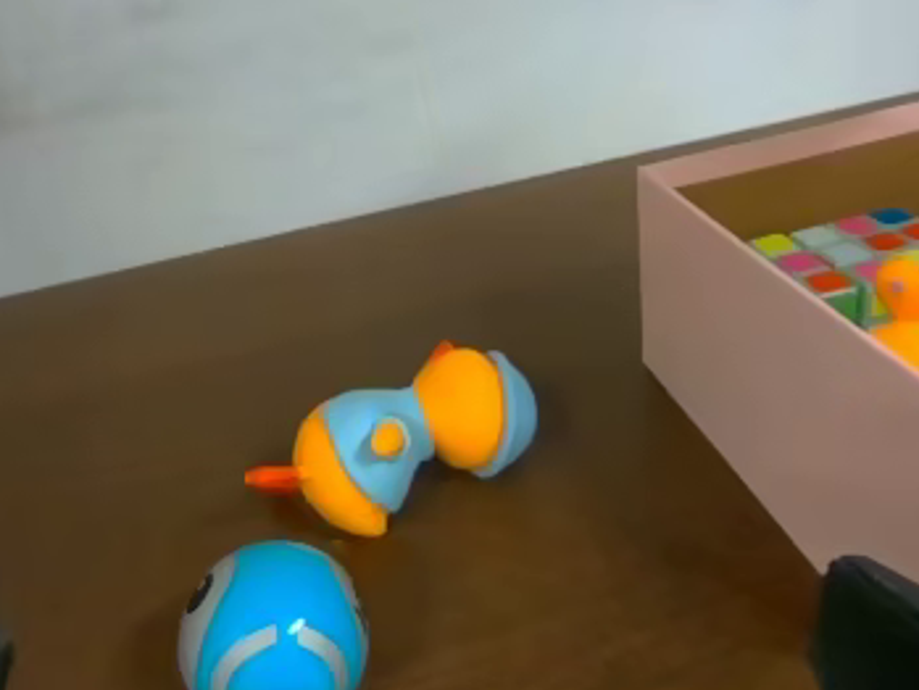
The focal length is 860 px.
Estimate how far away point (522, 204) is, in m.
0.60
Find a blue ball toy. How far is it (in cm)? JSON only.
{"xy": [269, 628], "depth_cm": 24.9}
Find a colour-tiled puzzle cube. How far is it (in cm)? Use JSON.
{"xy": [838, 251], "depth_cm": 36.8}
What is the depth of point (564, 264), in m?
0.52
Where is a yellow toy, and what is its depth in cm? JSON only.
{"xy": [456, 420], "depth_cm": 34.6}
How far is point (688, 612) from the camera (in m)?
0.29
